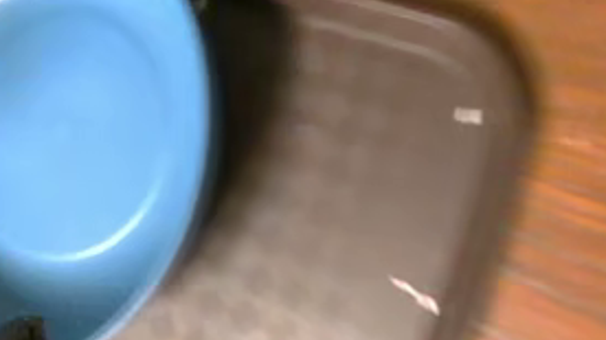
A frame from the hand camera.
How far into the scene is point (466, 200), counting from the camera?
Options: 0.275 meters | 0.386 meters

0.275 meters

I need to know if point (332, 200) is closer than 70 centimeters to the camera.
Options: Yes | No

Yes

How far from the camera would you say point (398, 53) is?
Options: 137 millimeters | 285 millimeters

285 millimeters

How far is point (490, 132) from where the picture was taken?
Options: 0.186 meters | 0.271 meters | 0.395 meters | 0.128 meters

0.271 meters

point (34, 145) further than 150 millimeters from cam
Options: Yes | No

Yes

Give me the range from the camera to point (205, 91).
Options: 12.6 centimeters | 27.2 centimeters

27.2 centimeters

